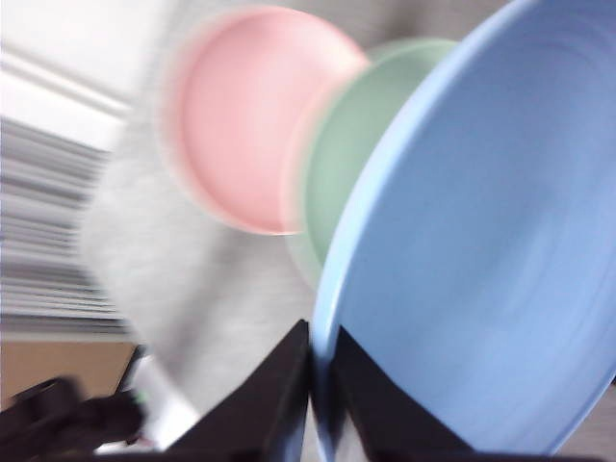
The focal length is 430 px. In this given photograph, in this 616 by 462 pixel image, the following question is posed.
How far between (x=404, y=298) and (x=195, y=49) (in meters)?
0.335

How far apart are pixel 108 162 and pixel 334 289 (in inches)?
31.44

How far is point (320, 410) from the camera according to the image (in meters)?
0.098

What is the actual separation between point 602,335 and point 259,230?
281 mm

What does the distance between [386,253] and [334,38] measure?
0.304 m

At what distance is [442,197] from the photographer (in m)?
0.144

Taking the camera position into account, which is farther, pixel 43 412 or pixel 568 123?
pixel 43 412

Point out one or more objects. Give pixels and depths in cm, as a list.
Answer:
- blue plate [481,270]: 17.5 cm

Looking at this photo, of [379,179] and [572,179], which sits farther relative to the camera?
[572,179]

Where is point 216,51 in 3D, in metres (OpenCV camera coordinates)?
(-0.091, -0.163, 0.399)

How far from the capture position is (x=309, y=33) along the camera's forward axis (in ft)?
1.279

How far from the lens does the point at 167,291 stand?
61.9 centimetres

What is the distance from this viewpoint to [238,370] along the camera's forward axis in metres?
0.511

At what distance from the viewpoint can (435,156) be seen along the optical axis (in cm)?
13.1

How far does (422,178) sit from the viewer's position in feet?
0.434

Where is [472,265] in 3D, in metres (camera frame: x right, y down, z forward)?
(0.061, 0.014, 0.169)

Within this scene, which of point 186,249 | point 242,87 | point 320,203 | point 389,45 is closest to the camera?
point 320,203

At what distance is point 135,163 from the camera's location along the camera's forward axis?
0.731 m
